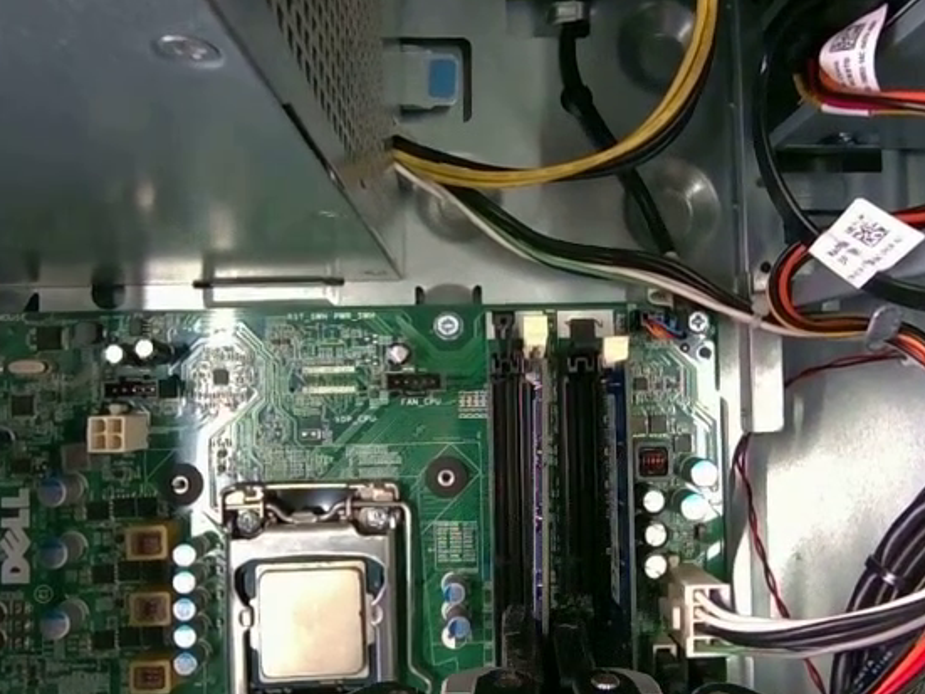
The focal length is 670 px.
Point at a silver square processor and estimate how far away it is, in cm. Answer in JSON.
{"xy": [309, 637], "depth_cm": 18.3}
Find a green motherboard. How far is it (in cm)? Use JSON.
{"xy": [239, 515], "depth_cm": 18.6}
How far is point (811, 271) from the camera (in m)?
0.17
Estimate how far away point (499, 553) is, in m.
0.18
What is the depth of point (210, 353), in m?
0.19
